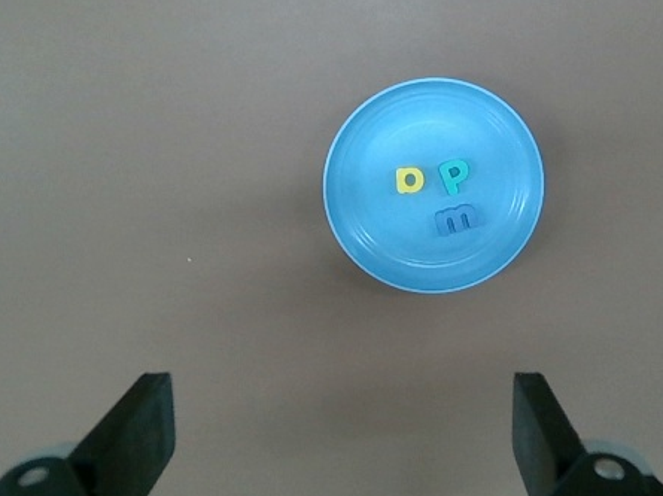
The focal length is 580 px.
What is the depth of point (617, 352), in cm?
56.9
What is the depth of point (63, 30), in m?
0.515
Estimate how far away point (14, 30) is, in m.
0.515
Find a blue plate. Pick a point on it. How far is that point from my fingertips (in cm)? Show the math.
Where the fingertips would meet: pixel (345, 385), depth ≈ 16.4 cm
Blue plate: pixel (434, 167), depth ≈ 53.1 cm
Forward = object depth - fingertip depth = 53.1 - 16.4 = 36.7 cm
Right of the fingertips ≈ 5.9 cm
Down from the fingertips ≈ -6.2 cm
Distance = √(forward² + right² + down²) = √(36.7² + 5.9² + (-6.2)²) = 37.7 cm
